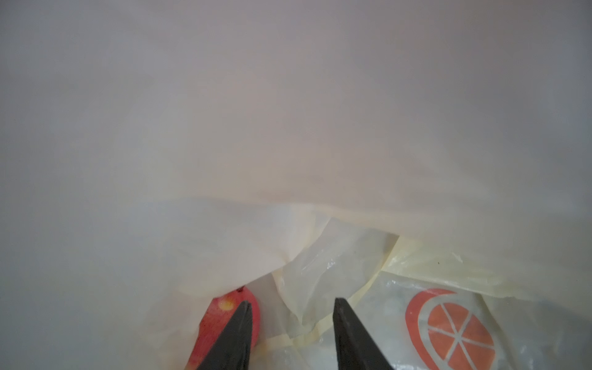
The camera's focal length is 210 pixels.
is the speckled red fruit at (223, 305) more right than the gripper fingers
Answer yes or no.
no
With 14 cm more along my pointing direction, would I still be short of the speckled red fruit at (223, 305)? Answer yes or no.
no
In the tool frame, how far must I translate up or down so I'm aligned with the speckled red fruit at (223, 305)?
8.5 cm down
